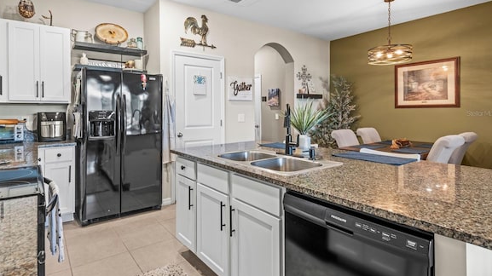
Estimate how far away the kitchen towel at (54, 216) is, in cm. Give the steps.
Endpoints: (53, 181), (58, 261)
True size ≈ 34.6 cm
Size in the image = √((58 - 53)² + (261 - 181)²) = 80 px
Focal length ≈ 270 px
Depth = focal length × true size / size in the image = 270 × 34.6 / 80 = 116.8 cm
